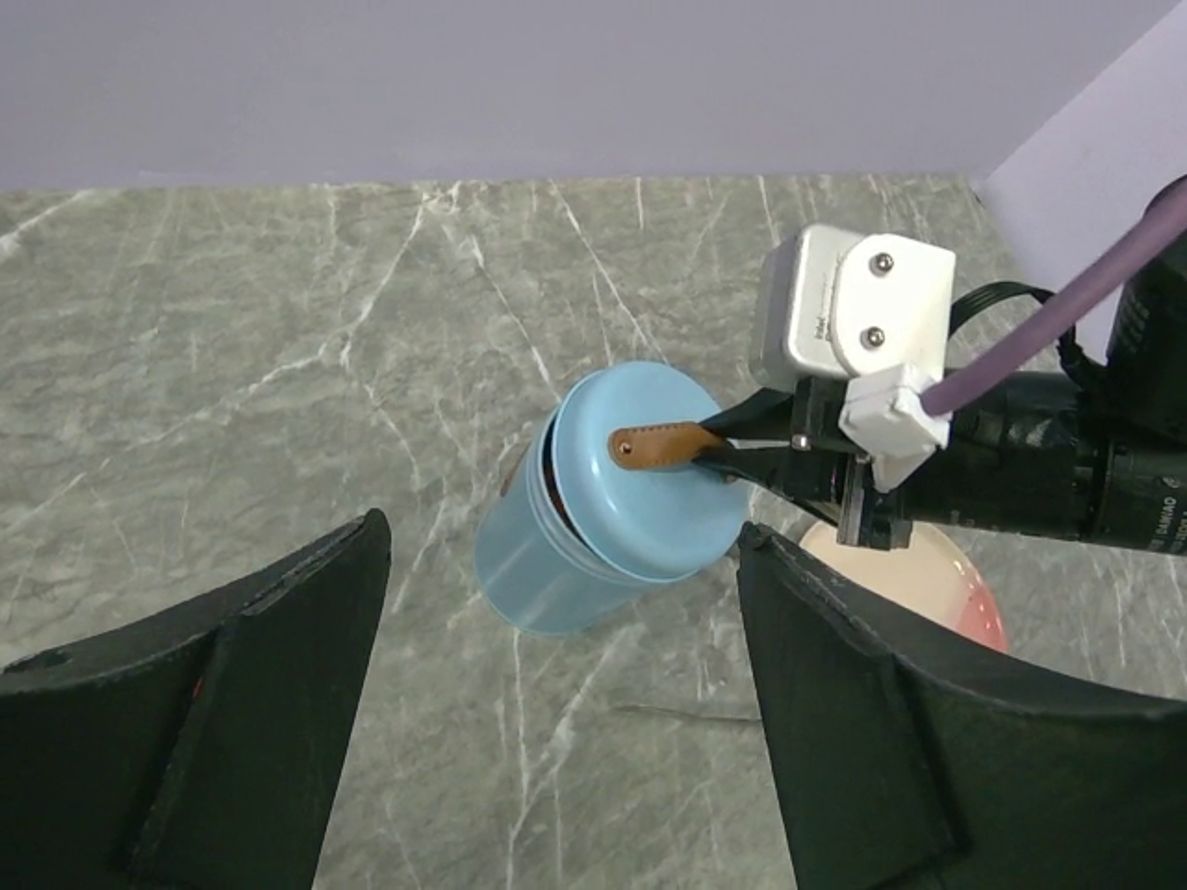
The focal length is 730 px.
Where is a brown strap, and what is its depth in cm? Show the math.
Pixel: (664, 444)
Endpoints: (611, 451), (722, 439)
Span in pixels = sqrt((722 - 611)^2 + (451 - 439)^2) = 112 px
True span: about 5.0 cm
Depth = focal length * true span / span in pixels = 730 * 5.0 / 112 = 32.6 cm
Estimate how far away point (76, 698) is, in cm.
6.1
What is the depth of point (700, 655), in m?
0.510
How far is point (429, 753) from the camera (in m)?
0.425
